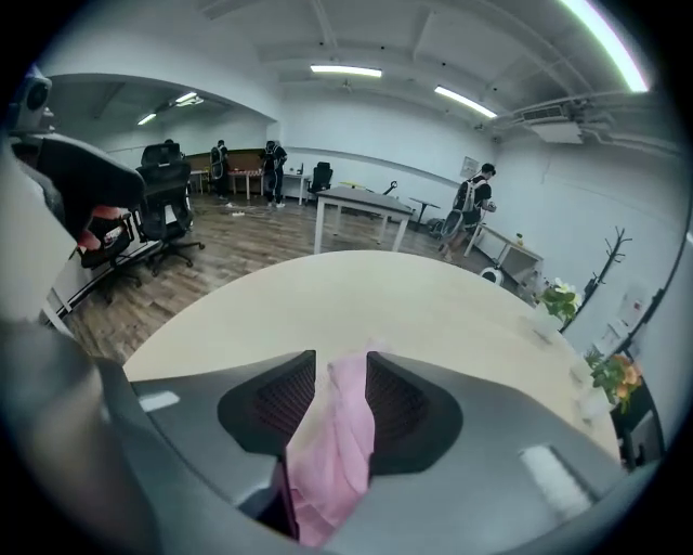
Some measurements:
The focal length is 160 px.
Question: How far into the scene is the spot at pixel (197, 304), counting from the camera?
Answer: 19.0 centimeters

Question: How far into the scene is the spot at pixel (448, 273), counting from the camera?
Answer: 42.4 centimeters

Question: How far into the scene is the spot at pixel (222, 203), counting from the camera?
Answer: 333.4 centimeters

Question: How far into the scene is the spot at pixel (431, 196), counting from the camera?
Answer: 380.7 centimeters

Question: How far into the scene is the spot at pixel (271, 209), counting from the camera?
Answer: 327.1 centimeters

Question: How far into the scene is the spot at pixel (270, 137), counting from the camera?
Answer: 338.3 centimeters

